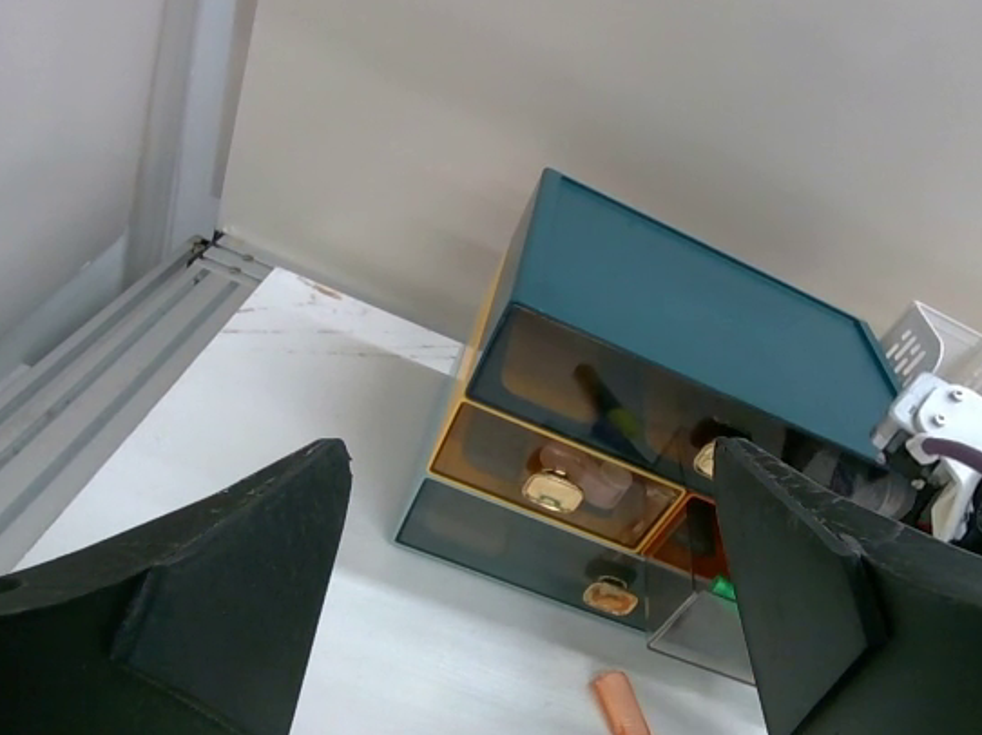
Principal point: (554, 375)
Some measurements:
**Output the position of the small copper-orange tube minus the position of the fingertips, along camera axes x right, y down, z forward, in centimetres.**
(4.9, 20.9, 34.7)

